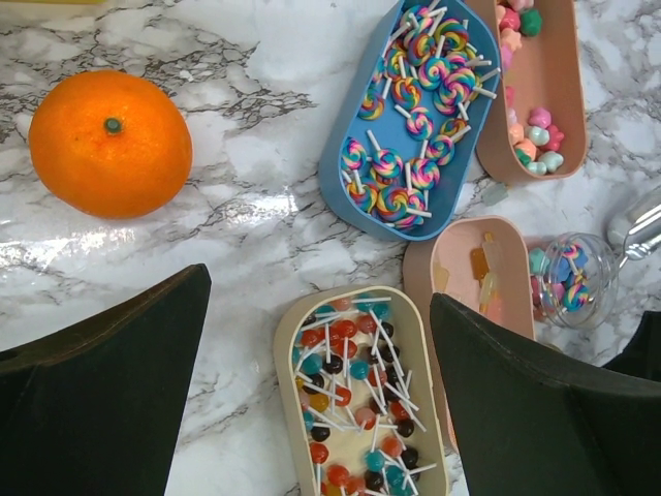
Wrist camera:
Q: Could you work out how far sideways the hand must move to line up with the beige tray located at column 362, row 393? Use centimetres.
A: 3 centimetres to the right
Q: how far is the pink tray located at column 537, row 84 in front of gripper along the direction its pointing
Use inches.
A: approximately 12 inches
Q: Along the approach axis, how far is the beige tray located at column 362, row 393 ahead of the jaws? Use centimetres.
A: approximately 3 centimetres
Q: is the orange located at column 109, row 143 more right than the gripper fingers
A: no
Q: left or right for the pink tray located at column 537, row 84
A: right
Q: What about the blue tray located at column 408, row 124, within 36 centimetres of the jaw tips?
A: yes
